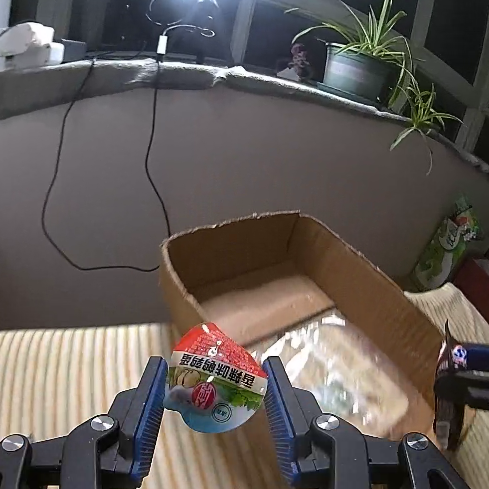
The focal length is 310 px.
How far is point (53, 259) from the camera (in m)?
0.504
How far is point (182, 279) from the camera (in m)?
0.276
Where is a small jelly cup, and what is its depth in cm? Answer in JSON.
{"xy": [214, 386], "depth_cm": 10.3}
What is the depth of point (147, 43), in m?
0.867
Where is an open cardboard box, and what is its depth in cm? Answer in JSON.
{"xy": [361, 274], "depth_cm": 27.0}
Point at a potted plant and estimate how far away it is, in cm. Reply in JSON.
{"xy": [361, 70], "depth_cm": 43.5}
